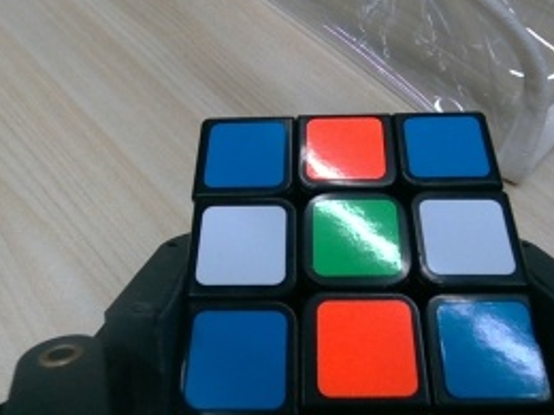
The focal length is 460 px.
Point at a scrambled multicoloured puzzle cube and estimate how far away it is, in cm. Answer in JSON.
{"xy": [359, 318], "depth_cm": 6.5}
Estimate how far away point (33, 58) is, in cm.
17.7
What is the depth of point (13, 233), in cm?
14.5
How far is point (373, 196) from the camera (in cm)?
7.4
